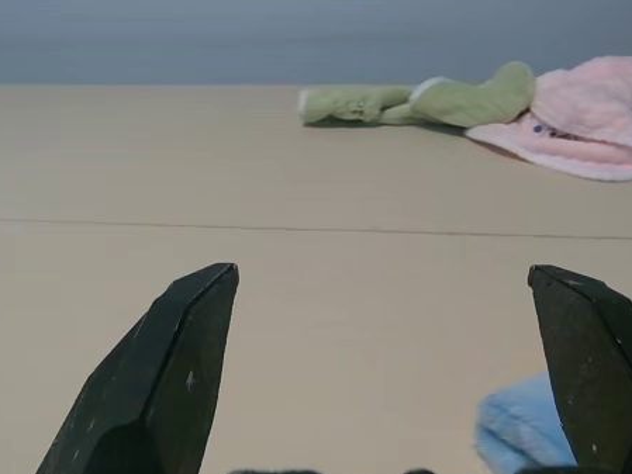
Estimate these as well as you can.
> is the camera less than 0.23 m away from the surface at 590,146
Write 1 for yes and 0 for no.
0
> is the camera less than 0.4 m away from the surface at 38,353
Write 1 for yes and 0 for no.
1
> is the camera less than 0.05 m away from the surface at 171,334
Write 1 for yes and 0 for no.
0
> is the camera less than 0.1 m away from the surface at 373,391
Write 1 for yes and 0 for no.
0
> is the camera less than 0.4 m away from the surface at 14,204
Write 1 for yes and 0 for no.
0
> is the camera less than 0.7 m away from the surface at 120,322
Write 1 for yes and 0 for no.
1
